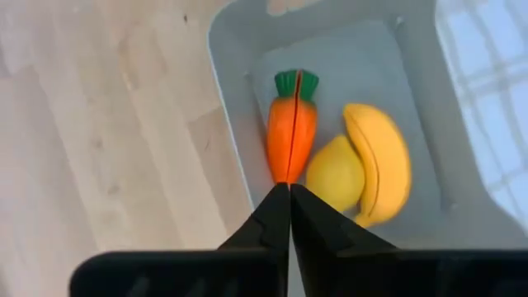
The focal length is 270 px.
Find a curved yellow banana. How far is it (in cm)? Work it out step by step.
Position in the image: (376, 137)
Opposite edges: (373, 106), (386, 220)
Size in the image = sqrt((386 - 373)^2 + (220 - 106)^2) = 115 px
Actual size: about 8.3 cm
Distance from the camera = focal length * actual size / size in the image = 270 * 8.3 / 115 = 19.5 cm
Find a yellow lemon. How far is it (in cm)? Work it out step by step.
Position in the image: (334, 172)
Opposite edges: (316, 155), (362, 189)
Size in the image = sqrt((362 - 316)^2 + (189 - 155)^2) = 57 px
Actual size: about 4.1 cm
Distance from the camera = focal length * actual size / size in the image = 270 * 4.1 / 57 = 19.4 cm
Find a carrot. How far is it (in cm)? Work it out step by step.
Position in the image: (292, 120)
Opposite edges: (268, 125), (315, 128)
Size in the image = sqrt((315 - 268)^2 + (128 - 125)^2) = 47 px
Actual size: about 3.5 cm
Distance from the camera = focal length * actual size / size in the image = 270 * 3.5 / 47 = 20.1 cm
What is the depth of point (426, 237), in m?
0.20
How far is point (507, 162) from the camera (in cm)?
18.9
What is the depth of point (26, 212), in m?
0.29
